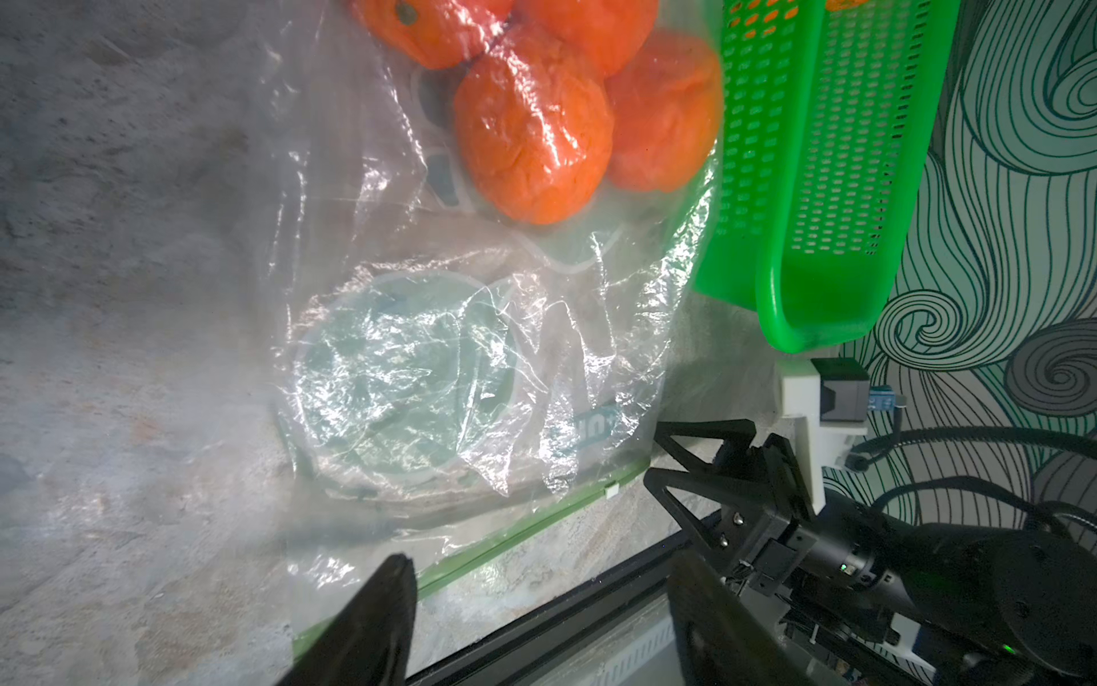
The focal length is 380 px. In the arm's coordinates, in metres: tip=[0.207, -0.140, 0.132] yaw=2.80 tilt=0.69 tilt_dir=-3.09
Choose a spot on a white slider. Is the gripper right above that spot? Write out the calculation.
White slider: pixel (612, 491)
Spot straight below the gripper: (390, 411)
Error right in the image ≈ 0.165 m
Error up in the image ≈ -0.104 m
Image right, in the arm's axes = (cos(yaw), sin(yaw)) = (cos(2.80), sin(2.80)) = (-0.942, 0.335)
Image up, in the arm's axes = (-sin(yaw), cos(yaw)) = (-0.335, -0.942)
Move = error right * image right + error up * image up = 0.165 * (-0.942, 0.335) + (-0.104) * (-0.335, -0.942) = (-0.121, 0.153) m
Target = tip + move = (0.207, -0.140) + (-0.121, 0.153) = (0.086, 0.013) m
Length of the move = sqrt((-0.121)^2 + 0.153^2) = 0.195 m
Lined up (within 0.02 m)? 0.195 >= 0.02, so no
